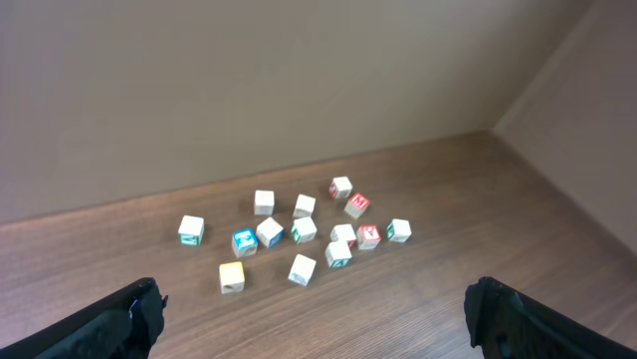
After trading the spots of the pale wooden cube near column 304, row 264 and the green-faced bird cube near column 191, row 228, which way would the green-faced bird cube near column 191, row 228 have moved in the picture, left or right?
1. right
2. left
1. right
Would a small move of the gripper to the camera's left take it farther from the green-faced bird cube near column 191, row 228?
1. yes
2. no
2. no
